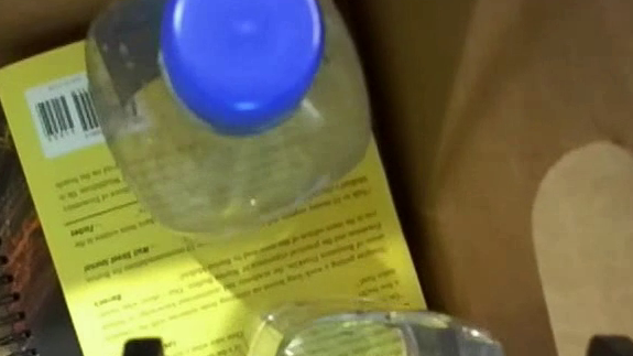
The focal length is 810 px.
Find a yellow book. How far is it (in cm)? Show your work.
Pixel: (153, 284)
Edges: (66, 300), (390, 194)
Apparent size = sqrt((390 - 66)^2 + (300 - 194)^2) = 341 px
Actual size ≈ 13.7 cm
Distance = focal length * actual size / apparent size = 810 * 13.7 / 341 = 32.5 cm
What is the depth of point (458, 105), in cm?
25.0
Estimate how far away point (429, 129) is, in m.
0.281
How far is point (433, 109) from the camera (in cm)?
27.4
